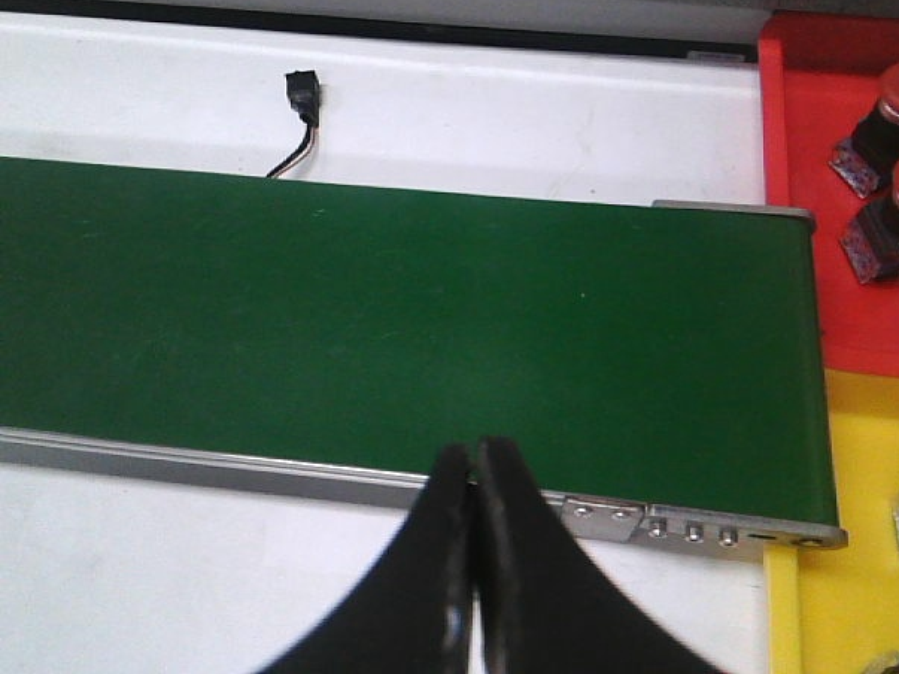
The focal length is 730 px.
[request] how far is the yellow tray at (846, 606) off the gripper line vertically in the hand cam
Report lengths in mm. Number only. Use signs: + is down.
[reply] +180
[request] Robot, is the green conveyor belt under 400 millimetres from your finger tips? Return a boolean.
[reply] True
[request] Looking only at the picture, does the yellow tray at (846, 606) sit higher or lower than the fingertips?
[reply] Lower
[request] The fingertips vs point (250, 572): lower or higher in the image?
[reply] Higher
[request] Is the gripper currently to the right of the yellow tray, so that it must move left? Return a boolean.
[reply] False
